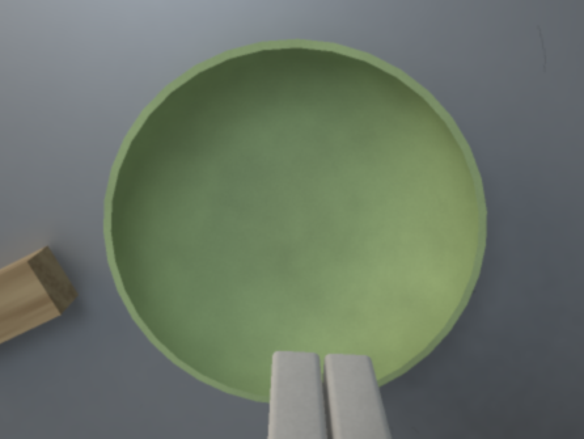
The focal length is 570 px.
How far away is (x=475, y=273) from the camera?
0.223 m

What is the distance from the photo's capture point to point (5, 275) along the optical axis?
24.6cm

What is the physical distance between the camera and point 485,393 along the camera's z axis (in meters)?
0.284

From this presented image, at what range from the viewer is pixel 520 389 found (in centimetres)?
28.3

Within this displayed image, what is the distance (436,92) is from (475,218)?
2.33 inches

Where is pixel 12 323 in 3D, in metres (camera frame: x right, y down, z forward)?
(-0.126, 0.046, 0.252)

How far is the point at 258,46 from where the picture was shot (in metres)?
0.199

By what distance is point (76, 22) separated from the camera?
23.5 cm

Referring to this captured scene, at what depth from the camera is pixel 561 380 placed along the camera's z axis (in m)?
0.281

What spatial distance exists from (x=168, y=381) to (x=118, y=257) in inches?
3.47

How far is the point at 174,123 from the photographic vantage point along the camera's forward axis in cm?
22.6

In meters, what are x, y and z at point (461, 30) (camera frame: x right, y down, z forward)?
(0.070, -0.078, 0.235)

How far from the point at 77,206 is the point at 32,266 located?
1.31 inches

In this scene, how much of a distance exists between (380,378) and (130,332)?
12.2cm
